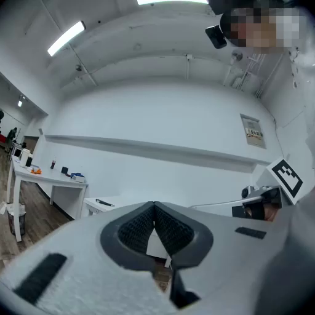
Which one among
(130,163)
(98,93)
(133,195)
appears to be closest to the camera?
(133,195)

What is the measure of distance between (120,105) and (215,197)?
2.054 metres

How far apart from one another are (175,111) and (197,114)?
318 millimetres

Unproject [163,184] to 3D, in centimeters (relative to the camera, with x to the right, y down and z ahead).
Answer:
(8.2, 33.5, 113.6)

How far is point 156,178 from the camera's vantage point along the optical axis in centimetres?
116.6

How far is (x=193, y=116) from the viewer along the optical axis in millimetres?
1217

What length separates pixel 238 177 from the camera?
1054 millimetres

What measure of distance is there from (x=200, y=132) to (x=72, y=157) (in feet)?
7.326

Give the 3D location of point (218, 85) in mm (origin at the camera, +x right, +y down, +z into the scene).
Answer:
(1297, -1503, 1452)

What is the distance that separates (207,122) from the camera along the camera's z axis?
3.831 ft

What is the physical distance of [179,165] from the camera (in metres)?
1.191

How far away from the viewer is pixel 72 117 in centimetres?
160.5

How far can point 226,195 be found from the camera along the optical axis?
3.309 feet

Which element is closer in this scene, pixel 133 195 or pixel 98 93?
pixel 133 195

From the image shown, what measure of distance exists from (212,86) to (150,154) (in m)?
1.820

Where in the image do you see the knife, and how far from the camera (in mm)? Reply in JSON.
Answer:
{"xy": [103, 202], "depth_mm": 608}

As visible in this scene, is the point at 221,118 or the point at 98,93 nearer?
the point at 221,118

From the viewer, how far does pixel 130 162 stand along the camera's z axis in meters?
1.266
